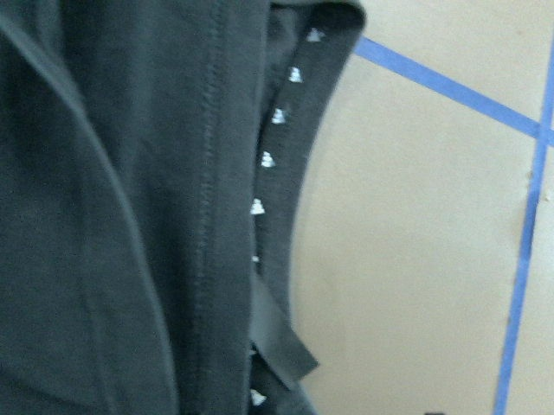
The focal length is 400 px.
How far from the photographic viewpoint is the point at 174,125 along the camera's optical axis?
14.0cm

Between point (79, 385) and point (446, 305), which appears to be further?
point (446, 305)

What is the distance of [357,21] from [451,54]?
0.07 meters

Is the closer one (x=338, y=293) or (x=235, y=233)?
(x=235, y=233)

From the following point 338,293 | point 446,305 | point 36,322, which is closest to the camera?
point 36,322

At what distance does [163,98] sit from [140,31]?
0.02 m

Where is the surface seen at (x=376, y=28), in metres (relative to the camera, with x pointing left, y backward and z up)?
(-0.047, -0.193, 0.086)

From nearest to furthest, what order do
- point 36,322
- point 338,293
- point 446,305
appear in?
point 36,322 → point 338,293 → point 446,305

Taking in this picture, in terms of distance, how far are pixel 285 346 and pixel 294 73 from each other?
0.11 m

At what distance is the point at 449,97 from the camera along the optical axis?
0.21 metres

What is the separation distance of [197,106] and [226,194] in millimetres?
33

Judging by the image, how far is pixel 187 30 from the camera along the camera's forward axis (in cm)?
14.2

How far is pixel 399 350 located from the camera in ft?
0.64

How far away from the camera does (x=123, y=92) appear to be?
13.3 centimetres

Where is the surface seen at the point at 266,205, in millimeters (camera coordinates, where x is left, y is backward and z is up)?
(5, -159, 0)

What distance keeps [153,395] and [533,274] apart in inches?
8.52

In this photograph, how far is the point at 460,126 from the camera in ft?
0.70

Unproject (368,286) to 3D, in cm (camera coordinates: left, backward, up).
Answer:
(-4.2, -18.8, -3.8)

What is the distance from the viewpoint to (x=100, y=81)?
13.2 cm

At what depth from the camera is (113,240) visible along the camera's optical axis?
0.421 feet

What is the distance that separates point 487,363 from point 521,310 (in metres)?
0.04

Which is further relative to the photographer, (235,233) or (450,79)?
(450,79)

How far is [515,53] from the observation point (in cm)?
23.1
